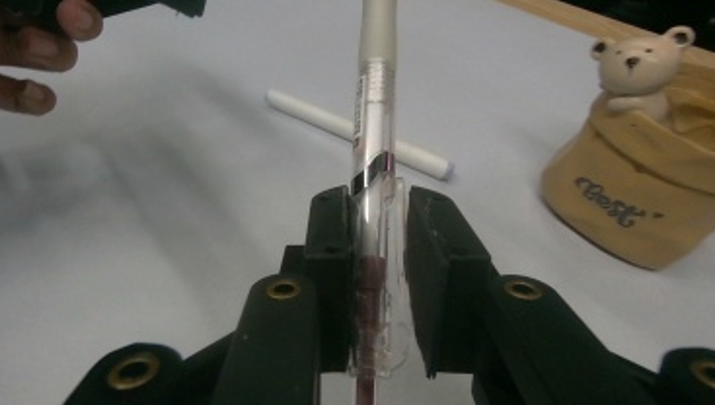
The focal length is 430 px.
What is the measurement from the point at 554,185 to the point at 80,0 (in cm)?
25.5

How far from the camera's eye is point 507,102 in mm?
323

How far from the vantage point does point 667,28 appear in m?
1.560

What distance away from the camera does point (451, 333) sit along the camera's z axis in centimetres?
7.8

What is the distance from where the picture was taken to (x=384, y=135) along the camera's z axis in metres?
0.094

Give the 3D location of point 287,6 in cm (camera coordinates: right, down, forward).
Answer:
(-7.3, -20.2, 43.1)

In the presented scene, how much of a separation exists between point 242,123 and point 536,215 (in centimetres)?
20.2

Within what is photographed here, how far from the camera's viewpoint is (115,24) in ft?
1.314

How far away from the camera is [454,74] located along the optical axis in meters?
0.347

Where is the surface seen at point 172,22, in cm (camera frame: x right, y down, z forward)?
(-18.1, -17.6, 40.4)

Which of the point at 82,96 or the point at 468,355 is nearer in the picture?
the point at 468,355

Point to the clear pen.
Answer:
(373, 145)

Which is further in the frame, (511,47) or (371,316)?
(511,47)

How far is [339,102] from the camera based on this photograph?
0.320 metres

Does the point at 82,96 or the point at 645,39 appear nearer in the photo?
the point at 645,39

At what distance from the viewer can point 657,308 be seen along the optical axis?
0.688 ft

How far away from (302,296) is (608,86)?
0.594 ft

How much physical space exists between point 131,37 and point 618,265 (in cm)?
42.4
